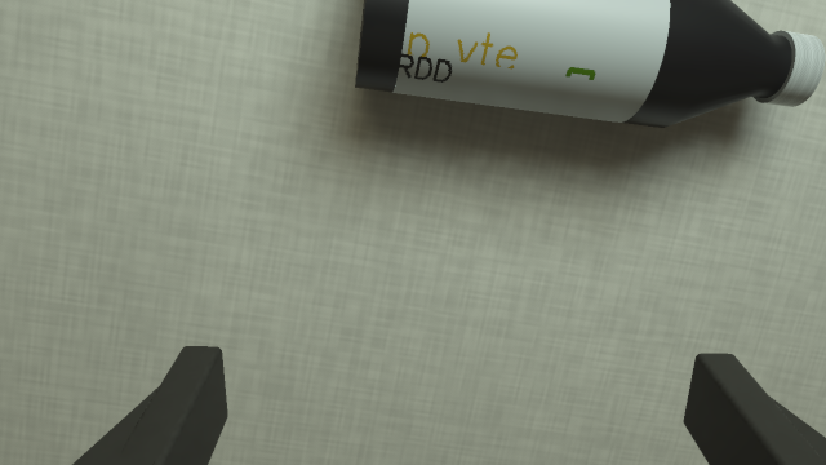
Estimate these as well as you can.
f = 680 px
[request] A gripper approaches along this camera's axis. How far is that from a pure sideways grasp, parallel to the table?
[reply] around 76°
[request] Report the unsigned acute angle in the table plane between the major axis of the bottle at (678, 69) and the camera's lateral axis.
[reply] around 7°
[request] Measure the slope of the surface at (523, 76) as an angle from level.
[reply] around 38°
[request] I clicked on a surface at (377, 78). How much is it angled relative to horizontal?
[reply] around 60°
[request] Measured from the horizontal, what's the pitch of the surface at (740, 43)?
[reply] around 28°
